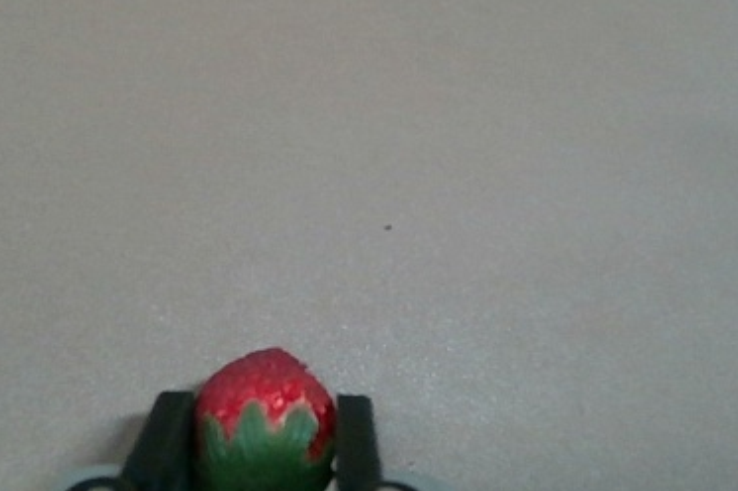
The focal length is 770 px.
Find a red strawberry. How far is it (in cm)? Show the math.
Location: (262, 412)
Edge pixels: (196, 436), (333, 436)
Size in the image = 333 - 196 = 137 px
Actual size ≈ 2.6 cm
Distance from the camera = focal length * actual size / size in the image = 770 * 2.6 / 137 = 14.6 cm
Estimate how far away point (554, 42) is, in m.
0.260
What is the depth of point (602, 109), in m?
0.253
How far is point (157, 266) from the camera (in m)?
0.180
